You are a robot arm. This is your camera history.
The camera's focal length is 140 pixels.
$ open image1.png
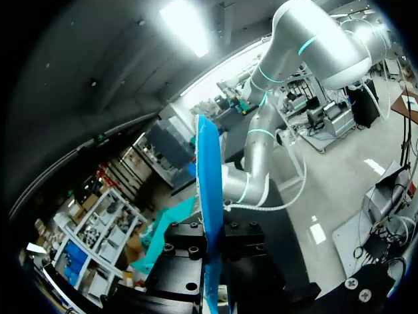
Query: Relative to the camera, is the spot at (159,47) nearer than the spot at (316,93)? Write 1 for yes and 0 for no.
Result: 0
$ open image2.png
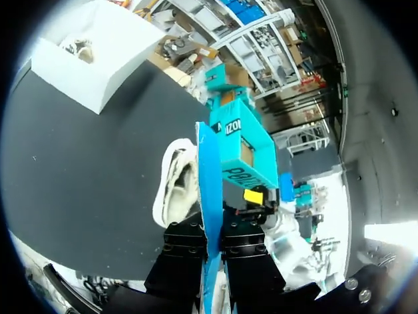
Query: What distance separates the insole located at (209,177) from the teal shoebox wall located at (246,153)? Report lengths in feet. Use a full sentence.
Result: The estimated distance from the teal shoebox wall located at (246,153) to the insole located at (209,177) is 2.4 feet.
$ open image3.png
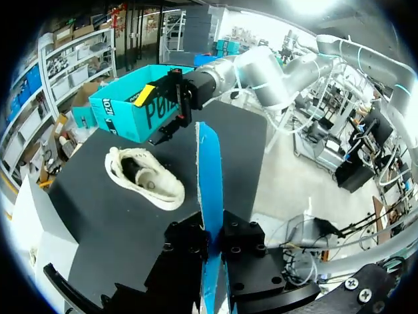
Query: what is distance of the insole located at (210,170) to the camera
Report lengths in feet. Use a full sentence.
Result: The range from the camera to the insole located at (210,170) is 0.3 feet.
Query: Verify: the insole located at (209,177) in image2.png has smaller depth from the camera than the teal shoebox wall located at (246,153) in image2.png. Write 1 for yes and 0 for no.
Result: 1
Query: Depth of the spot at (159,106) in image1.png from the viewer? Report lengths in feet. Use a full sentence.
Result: The distance between the lens and the spot at (159,106) in image1.png is 14.0 feet.
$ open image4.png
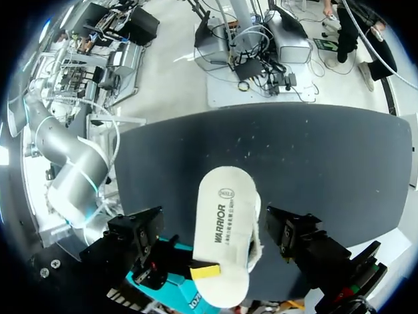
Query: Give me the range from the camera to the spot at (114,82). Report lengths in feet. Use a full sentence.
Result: The spot at (114,82) lies at roughly 4.9 feet from the camera.
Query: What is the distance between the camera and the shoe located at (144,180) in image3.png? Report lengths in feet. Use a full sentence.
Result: From the lens, the shoe located at (144,180) in image3.png is about 1.1 feet away.
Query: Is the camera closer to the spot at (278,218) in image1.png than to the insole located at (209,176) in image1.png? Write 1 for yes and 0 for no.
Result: 0
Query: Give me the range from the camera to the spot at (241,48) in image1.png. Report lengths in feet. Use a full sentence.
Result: The spot at (241,48) in image1.png sits 9.9 feet from the camera.
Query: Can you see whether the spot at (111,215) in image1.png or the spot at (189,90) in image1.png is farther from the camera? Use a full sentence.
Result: Between the spot at (111,215) in image1.png and the spot at (189,90) in image1.png, the one lying at greater depth is the spot at (189,90) in image1.png.
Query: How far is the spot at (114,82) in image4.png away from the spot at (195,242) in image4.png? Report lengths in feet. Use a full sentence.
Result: Measured in 3D, the distance from the spot at (114,82) in image4.png to the spot at (195,242) in image4.png is 7.5 feet.
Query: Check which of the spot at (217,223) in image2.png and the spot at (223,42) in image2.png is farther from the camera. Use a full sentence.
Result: Of the spot at (217,223) in image2.png and the spot at (223,42) in image2.png, the more remote from the camera is the spot at (223,42) in image2.png.
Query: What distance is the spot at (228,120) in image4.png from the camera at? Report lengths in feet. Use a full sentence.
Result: Looking through the camera, the spot at (228,120) in image4.png is about 1.0 feet away.
